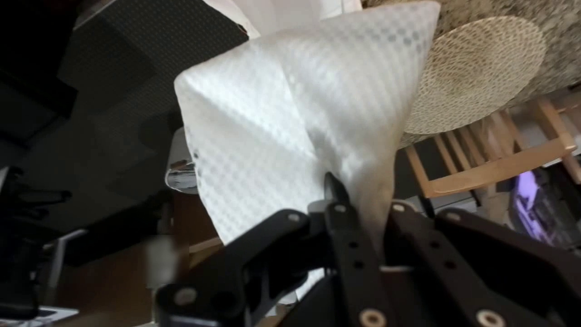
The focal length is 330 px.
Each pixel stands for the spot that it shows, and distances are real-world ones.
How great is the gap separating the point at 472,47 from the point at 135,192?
2467 millimetres

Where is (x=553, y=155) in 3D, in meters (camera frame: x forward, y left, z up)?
(1.205, -0.943, 0.033)

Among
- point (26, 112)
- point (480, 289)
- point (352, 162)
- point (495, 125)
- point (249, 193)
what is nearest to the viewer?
point (480, 289)

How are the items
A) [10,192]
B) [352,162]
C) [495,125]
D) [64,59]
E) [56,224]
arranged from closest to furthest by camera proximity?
[352,162] → [495,125] → [64,59] → [10,192] → [56,224]

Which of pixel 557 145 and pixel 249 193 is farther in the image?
pixel 557 145

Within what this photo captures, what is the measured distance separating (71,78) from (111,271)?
1.593m

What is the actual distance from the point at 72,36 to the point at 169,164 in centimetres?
80.1

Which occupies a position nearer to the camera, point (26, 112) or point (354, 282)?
point (354, 282)

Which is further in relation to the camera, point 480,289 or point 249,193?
point 249,193

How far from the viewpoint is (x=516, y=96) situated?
92.6 centimetres

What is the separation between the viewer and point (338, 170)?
14.3 cm

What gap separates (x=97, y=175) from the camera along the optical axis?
2304 mm

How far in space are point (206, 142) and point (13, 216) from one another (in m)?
3.003

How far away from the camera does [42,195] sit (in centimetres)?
234.7

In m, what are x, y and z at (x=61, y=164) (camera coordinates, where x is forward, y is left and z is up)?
(2.169, 1.505, -0.003)

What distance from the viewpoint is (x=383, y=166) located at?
0.135 meters

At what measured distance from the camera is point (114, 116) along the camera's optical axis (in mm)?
1924

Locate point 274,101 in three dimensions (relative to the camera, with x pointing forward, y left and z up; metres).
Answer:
(0.157, 0.008, 0.030)

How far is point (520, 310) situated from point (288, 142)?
0.358 ft

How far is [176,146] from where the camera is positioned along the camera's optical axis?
204.4cm

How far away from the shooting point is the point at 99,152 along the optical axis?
2126 mm

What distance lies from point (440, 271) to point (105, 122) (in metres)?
2.190

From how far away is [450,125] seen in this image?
95.6 cm
